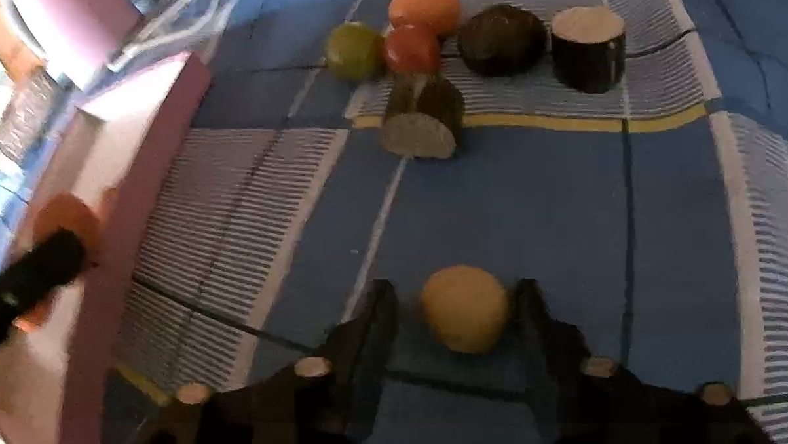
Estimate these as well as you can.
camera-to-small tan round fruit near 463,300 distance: 4.1 inches
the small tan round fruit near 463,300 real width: 1.0 inches
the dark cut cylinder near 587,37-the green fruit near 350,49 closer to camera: The dark cut cylinder
